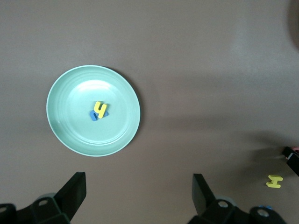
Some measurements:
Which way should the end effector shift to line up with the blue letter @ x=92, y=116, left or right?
left

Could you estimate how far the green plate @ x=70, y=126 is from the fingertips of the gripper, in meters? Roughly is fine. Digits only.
0.30

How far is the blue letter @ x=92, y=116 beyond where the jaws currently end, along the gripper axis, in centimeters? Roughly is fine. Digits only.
24

